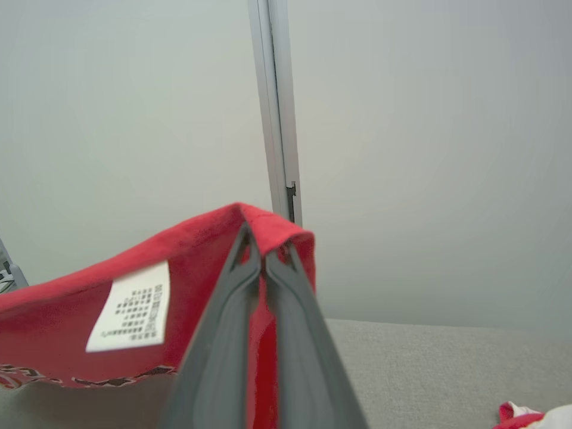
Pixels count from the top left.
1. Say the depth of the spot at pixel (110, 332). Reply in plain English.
The estimated depth of the spot at pixel (110, 332) from the camera is 9.2 centimetres.
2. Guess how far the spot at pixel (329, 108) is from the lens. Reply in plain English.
The distance from the camera to the spot at pixel (329, 108) is 56.6 centimetres.
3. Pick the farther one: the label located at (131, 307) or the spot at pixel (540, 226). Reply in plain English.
For the label located at (131, 307) versus the spot at pixel (540, 226), the deeper object is the spot at pixel (540, 226).
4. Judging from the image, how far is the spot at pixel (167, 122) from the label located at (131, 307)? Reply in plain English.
The label located at (131, 307) lies at a distance from the spot at pixel (167, 122) of about 63.4 centimetres.
